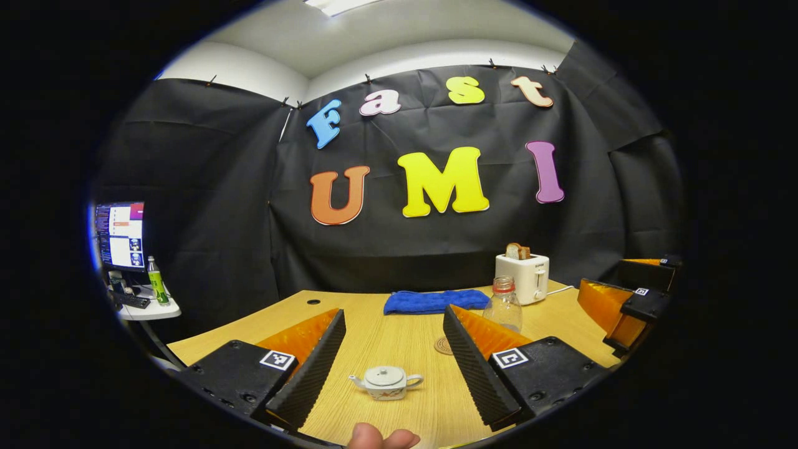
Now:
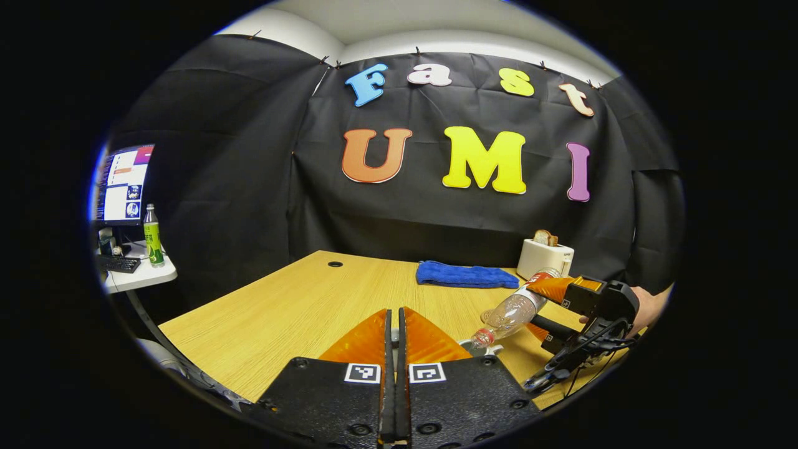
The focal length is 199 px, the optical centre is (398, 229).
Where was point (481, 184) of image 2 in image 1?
[441, 209]
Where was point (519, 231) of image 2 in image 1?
[489, 248]
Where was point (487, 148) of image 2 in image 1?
[442, 170]
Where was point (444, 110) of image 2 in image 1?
[395, 139]
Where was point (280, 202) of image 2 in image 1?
[264, 248]
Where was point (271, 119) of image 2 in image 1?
[244, 172]
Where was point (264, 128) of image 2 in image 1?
[239, 182]
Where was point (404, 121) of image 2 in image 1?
[361, 157]
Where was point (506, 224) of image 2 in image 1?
[474, 244]
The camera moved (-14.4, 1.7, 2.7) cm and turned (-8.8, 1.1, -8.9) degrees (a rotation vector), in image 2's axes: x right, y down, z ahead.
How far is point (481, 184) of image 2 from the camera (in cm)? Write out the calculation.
In image 1: (441, 209)
Lens distortion: too large to triangulate
Estimated depth ~ 67.5 cm
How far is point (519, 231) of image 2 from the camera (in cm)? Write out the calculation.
In image 1: (489, 248)
Lens distortion: too large to triangulate
Estimated depth ~ 64.5 cm
